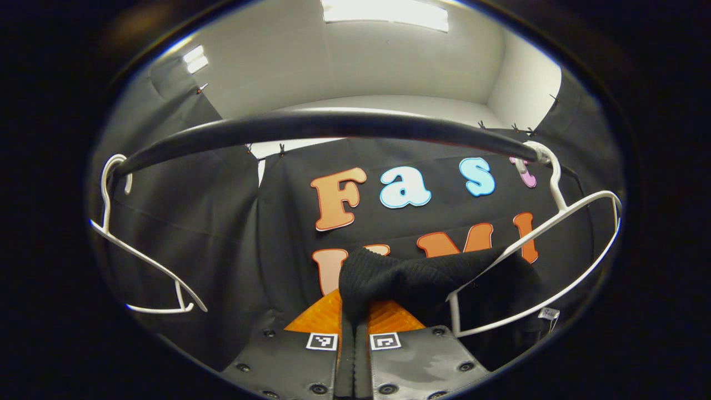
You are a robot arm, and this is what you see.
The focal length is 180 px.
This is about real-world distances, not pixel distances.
Operator: Quick check: how far is point (283, 95) from point (306, 170)?
Robot: 137.6 cm
Operator: Point (283, 95) and point (392, 131): which is further from the camera?
Robot: point (283, 95)
Operator: Now find how far point (308, 256) is from point (262, 265).
Robot: 25.1 cm
Operator: From point (362, 309), how far is point (405, 330)?
Robot: 3.2 cm
Operator: please estimate depth for point (362, 309)
Robot: 9.1 cm
Operator: From this vantage point, how far off is point (308, 256)?
Robot: 77.6 cm
